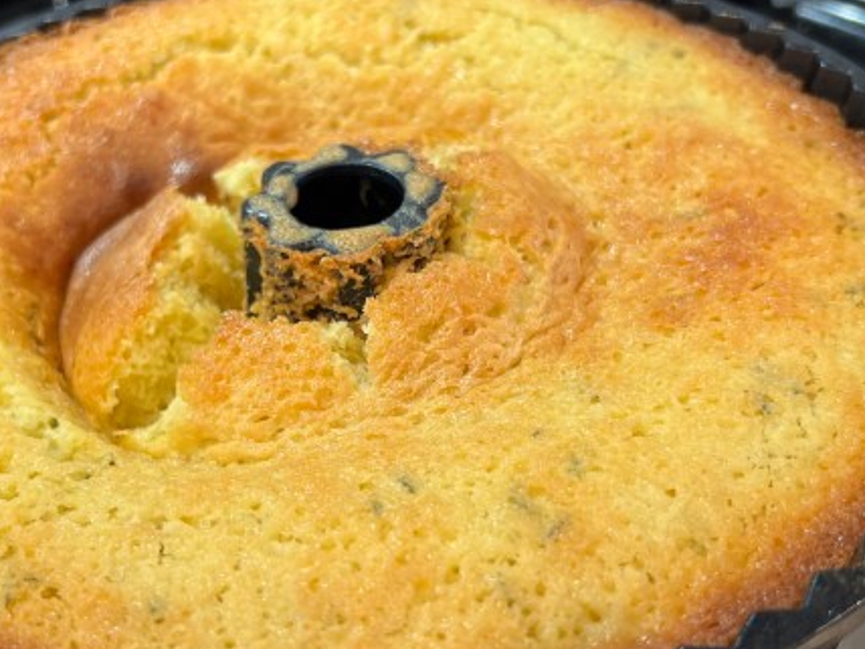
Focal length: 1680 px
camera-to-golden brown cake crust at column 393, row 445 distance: 31.8cm.
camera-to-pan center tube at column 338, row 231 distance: 34.3cm.
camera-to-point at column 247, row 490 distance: 31.1cm.
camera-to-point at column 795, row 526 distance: 30.1cm.
